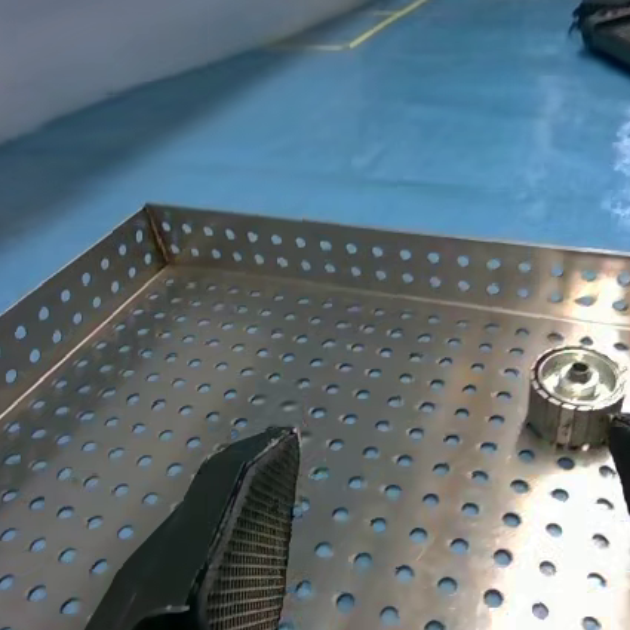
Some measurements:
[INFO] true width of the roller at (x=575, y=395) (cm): 3.3
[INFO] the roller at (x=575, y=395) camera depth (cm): 21.3
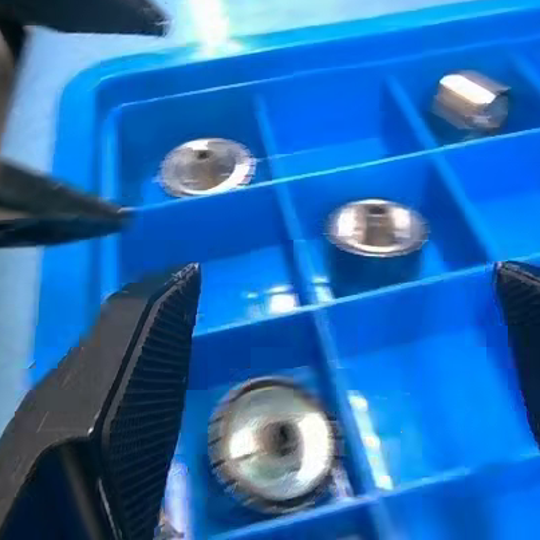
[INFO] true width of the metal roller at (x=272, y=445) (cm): 3.5
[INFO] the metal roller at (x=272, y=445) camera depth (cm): 14.2
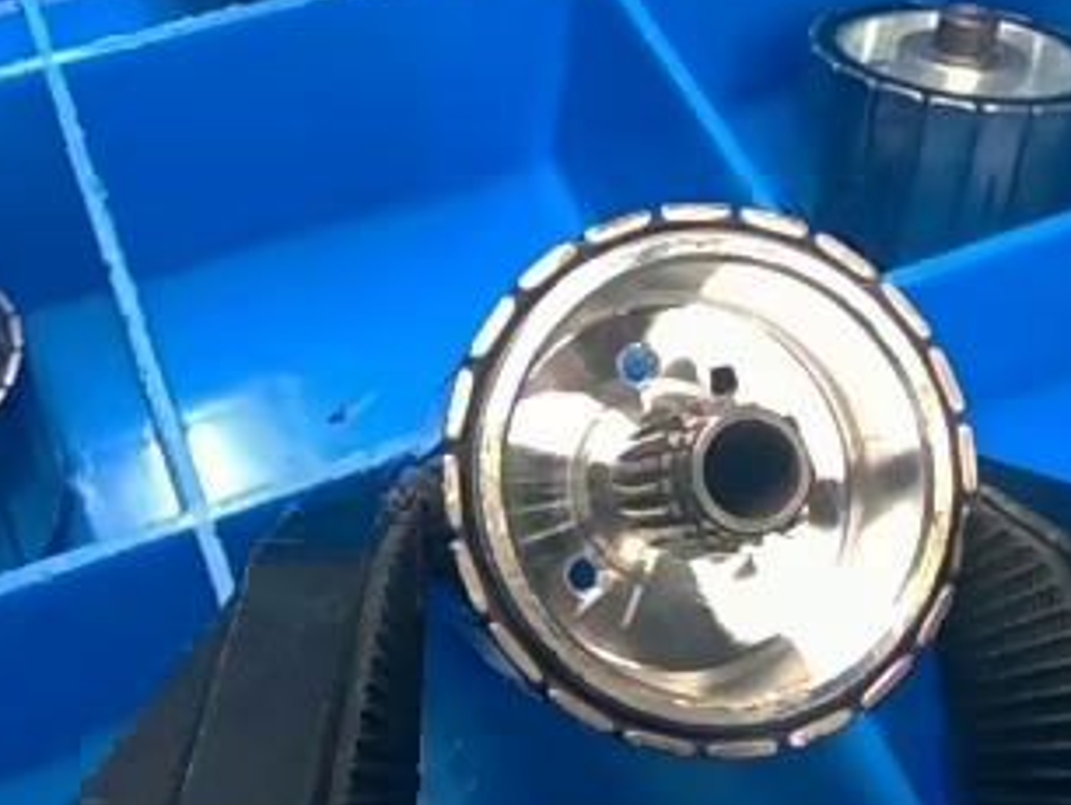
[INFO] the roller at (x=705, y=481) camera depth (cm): 9.1
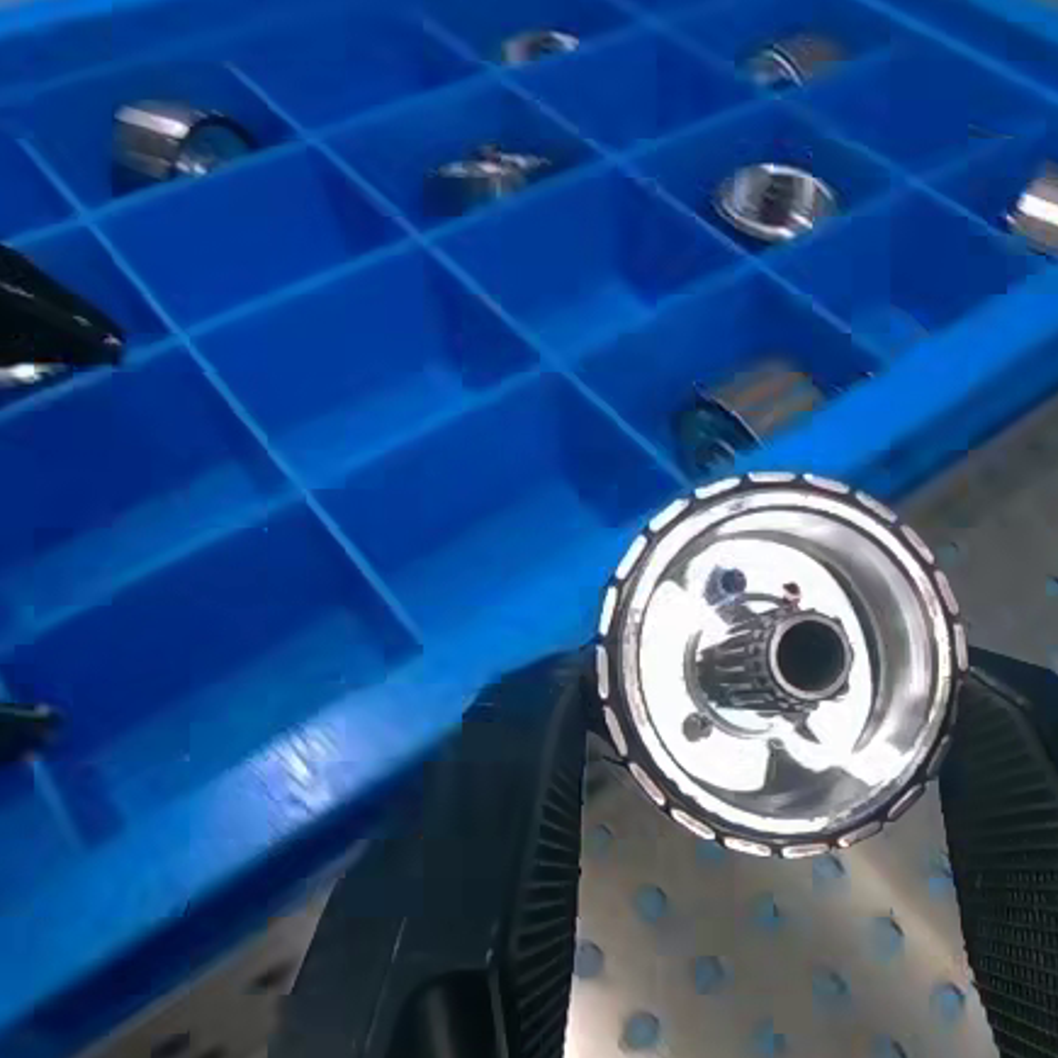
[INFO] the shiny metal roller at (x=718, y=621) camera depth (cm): 9.8
